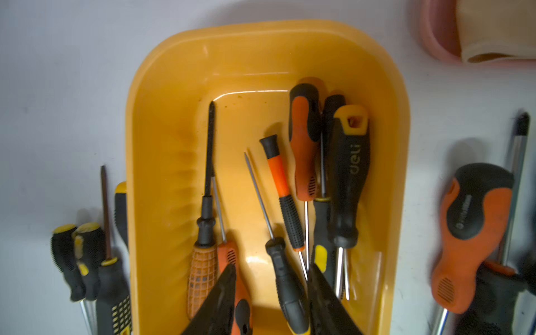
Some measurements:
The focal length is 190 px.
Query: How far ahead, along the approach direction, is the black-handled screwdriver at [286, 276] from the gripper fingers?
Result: Close to 4 centimetres.
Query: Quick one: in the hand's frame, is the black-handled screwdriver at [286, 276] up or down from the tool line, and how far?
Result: It's 6 centimetres down.
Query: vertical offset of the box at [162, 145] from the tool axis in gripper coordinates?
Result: Move 4 centimetres up.
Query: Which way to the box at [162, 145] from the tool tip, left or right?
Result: It's left for the box at [162, 145].
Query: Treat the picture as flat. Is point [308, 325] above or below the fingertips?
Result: Point [308, 325] appears below the fingertips in the picture.
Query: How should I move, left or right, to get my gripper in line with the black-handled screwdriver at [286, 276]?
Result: Pretty sure it's right.
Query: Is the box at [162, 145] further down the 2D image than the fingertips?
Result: No.
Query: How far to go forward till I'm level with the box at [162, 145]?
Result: 7 centimetres ahead.
